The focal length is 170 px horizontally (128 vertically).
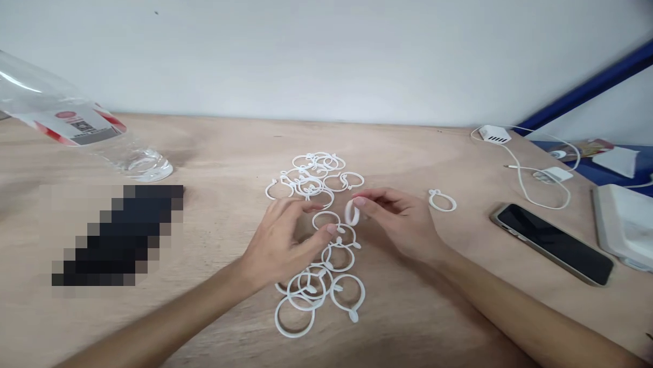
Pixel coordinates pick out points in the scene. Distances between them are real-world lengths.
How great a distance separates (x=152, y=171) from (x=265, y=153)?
0.630ft

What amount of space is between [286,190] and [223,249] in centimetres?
14.4

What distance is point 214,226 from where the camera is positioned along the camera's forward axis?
0.232 metres

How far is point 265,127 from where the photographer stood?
0.394m

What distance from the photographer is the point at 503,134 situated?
0.496 metres

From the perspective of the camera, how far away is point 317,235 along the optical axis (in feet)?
0.565

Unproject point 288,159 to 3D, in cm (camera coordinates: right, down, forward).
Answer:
(-8.1, -6.7, 34.1)

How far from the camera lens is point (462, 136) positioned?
494 millimetres

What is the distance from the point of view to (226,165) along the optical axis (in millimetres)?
307

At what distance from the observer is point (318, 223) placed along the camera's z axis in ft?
0.859

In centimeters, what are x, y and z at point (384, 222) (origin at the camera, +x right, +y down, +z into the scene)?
(6.2, 5.6, 18.6)

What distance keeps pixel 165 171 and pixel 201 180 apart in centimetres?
6.2

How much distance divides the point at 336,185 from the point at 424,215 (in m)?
0.166

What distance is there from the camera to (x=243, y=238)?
0.747 ft

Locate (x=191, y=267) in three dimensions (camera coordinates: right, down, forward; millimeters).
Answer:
(-166, 136, 195)

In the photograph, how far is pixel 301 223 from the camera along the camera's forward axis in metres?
0.256
